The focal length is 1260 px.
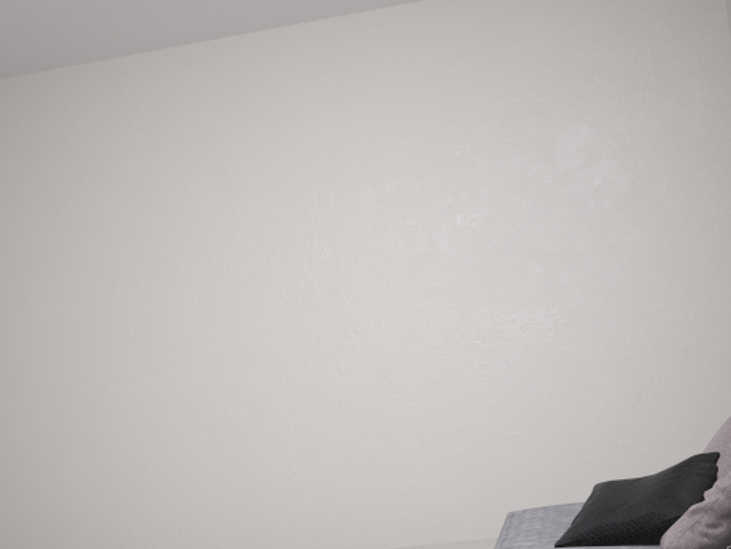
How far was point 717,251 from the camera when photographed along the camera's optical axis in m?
7.12

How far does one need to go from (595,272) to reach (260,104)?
2.28 meters

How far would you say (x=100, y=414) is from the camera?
7.94m

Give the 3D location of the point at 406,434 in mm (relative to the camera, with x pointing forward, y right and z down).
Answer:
(7482, 243, 957)

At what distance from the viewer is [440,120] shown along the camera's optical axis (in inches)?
297

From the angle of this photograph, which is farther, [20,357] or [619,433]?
[20,357]

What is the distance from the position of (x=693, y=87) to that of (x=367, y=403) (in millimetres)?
2635

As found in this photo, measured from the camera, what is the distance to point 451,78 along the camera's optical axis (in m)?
7.55

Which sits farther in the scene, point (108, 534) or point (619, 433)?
point (108, 534)

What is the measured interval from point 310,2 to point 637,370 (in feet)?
9.30

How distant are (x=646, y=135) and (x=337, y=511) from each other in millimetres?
2868

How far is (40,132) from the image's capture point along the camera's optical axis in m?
8.15

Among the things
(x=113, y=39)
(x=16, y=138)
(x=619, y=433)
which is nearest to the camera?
(x=619, y=433)

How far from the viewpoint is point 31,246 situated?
8.12m

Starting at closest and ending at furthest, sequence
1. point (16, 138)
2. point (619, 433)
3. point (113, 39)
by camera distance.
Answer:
point (619, 433), point (113, 39), point (16, 138)

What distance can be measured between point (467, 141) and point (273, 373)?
1819 millimetres

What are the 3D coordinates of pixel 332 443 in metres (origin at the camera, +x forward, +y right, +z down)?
(7.59, -0.20, 1.02)

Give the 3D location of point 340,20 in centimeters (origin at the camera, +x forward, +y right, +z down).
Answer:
(773, -15, -152)

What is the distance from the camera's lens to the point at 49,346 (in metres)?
8.05

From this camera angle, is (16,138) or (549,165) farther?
(16,138)

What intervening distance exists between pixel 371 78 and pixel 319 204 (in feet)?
2.66

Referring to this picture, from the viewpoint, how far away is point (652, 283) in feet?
23.6

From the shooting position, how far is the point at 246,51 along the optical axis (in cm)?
786
